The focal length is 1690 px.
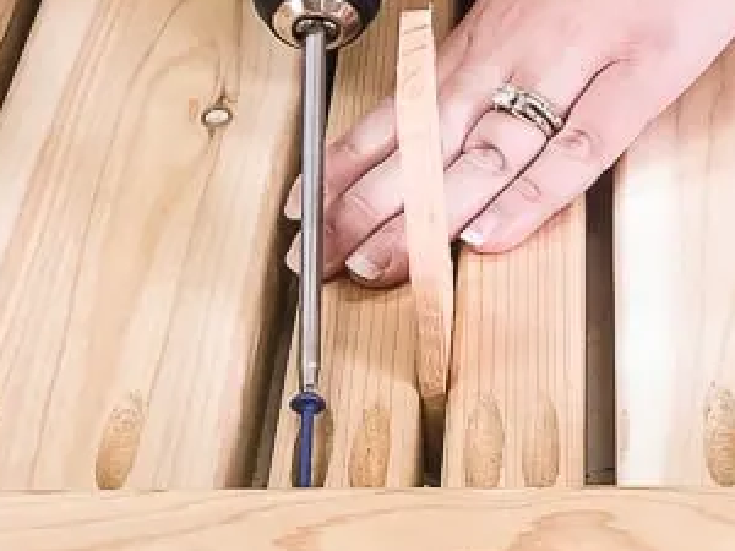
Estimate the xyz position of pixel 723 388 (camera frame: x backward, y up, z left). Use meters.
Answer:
(-0.61, -0.04, -0.13)

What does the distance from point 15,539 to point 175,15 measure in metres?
0.37

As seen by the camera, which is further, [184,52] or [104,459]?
[184,52]

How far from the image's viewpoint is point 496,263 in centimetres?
68

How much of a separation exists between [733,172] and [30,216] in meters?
0.29

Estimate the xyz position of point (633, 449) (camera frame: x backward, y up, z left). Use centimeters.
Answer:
(-59, -6, -9)

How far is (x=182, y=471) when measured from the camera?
0.61m

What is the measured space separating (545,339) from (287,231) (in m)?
0.13

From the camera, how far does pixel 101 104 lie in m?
0.75

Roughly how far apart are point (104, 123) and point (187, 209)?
0.21 feet

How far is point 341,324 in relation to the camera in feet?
2.20

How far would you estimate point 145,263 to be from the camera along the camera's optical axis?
0.68 metres

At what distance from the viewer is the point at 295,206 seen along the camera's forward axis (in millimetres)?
691

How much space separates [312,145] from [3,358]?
0.14 meters

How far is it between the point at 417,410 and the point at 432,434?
1 centimetres

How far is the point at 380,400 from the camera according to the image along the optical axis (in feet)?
2.08

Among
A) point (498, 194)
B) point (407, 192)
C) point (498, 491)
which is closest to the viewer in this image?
point (498, 491)

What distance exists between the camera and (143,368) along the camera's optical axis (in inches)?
25.3

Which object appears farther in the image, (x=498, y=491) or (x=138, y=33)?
(x=138, y=33)

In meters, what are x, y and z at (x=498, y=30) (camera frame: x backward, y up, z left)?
(-0.72, 0.10, -0.06)

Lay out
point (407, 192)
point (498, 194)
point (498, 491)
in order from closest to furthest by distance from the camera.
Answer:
point (498, 491) < point (407, 192) < point (498, 194)

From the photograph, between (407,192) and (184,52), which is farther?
(184,52)

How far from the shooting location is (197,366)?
2.11ft
